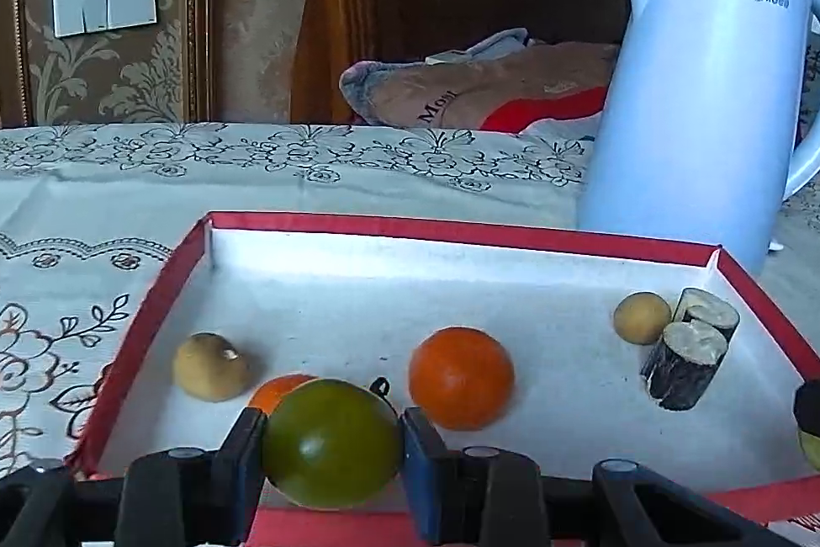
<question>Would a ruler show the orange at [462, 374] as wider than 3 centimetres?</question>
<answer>Yes.</answer>
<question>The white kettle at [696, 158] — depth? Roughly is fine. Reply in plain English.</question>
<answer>Along the camera's viewing axis, the white kettle at [696, 158] is 35 centimetres out.</answer>
